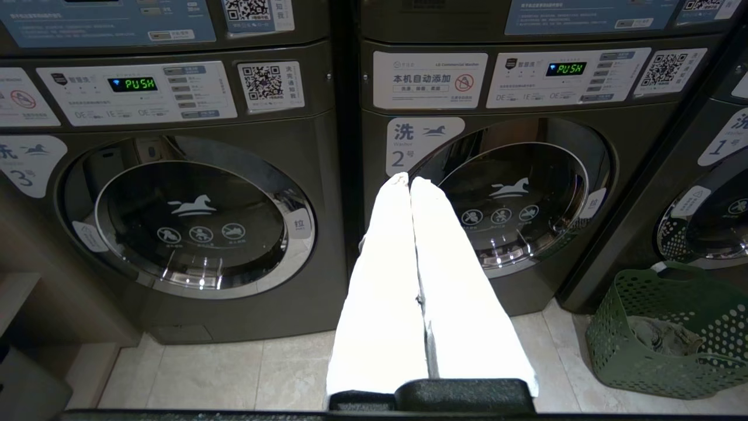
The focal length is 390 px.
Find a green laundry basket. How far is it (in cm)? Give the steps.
Pixel: (697, 303)
Edge pixels: (666, 262), (666, 396)
Size in pixels = 396 - 262 = 134 px
Real size ≈ 41.5 cm
Depth = focal length * real size / size in pixels = 390 * 41.5 / 134 = 120.8 cm
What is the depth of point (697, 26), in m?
0.66
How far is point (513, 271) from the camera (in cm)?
113.2
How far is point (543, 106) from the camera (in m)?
0.73
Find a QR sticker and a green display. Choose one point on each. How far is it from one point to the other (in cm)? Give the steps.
QR sticker: pixel (273, 91), depth ≈ 67.5 cm
Green display: pixel (123, 83), depth ≈ 62.6 cm
Offset across the image ≈ 23.4 cm
Depth offset = 67.5 - 62.6 = 4.9 cm
Straight-line distance = sqrt(offset across the image^2 + depth offset^2) = sqrt(23.4^2 + 4.9^2) = 23.9 cm
